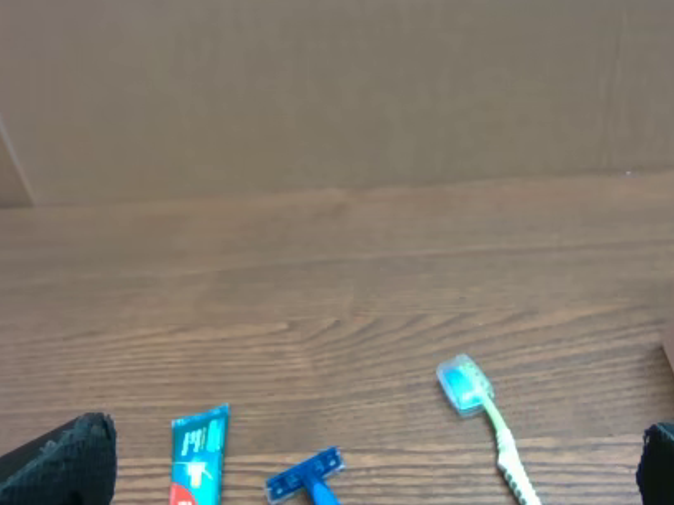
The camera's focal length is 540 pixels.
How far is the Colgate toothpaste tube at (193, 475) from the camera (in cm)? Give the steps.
Physical size ≈ 2.6 cm
Edges: (171, 475), (219, 477)
Size in the image = √((219 − 171)² + (477 − 475)²) = 48 px
Depth = focal length × physical size / size in the image = 540 × 2.6 / 48 = 29.2 cm
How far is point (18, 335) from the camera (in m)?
0.412
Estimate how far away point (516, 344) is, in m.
0.366
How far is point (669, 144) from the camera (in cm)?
59.3
